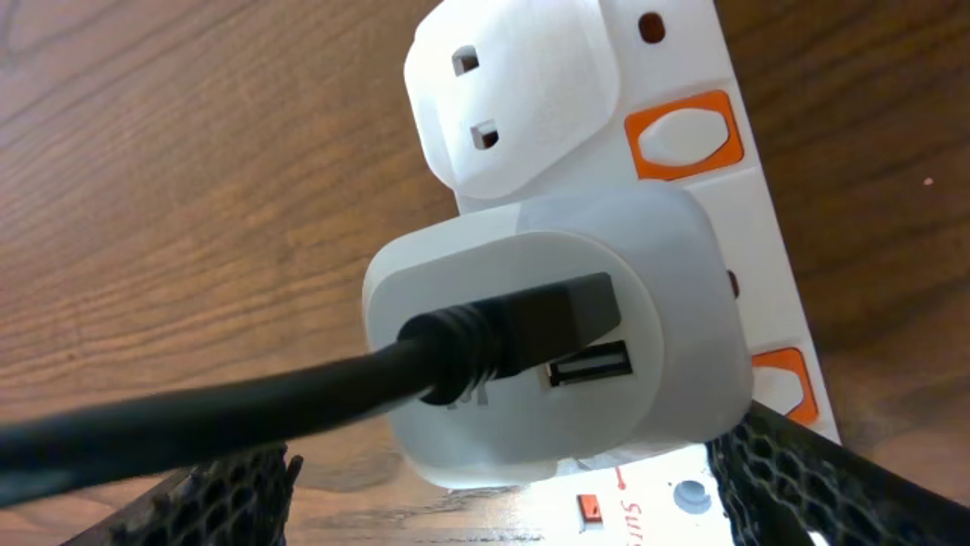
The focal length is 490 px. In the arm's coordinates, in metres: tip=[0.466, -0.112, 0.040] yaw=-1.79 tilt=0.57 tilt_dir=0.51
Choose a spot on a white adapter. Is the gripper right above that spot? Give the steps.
White adapter: pixel (631, 232)
Going straight down, the gripper lands at: (479, 451)
Gap right in the picture ≈ 0.029 m
Gap up in the picture ≈ 0.041 m
Picture right, in the arm's axes = (cos(yaw), sin(yaw)) = (cos(-1.79), sin(-1.79)) = (-0.217, -0.976)
Picture up, in the arm's axes = (-sin(yaw), cos(yaw)) = (0.976, -0.217)
Move = gap right × picture right + gap up × picture up = 0.029 × (-0.217, -0.976) + 0.041 × (0.976, -0.217) = (0.034, -0.037) m
New position = tip + move = (0.466, -0.112) + (0.034, -0.037) = (0.500, -0.149) m
Distance to move = √(0.034² + (-0.037)²) = 0.050 m
Lined up (within 0.02 m)? 0.050 ≥ 0.02, so no
